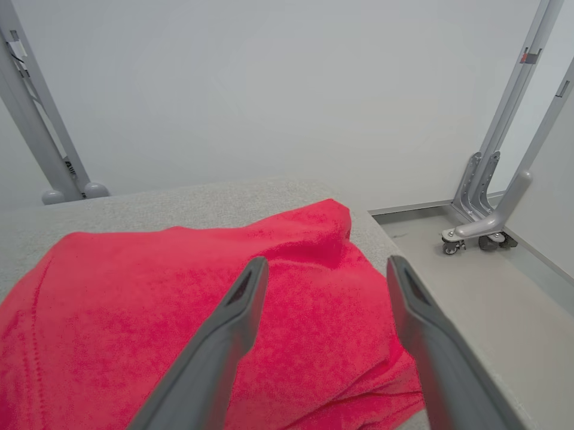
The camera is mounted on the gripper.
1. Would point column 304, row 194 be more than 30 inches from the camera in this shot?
no
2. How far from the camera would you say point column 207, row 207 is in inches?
around 13.7 inches
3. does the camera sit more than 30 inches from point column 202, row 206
no
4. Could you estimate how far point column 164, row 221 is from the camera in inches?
around 12.7 inches
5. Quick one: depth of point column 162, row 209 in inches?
around 13.8 inches
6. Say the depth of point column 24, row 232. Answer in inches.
around 12.5 inches
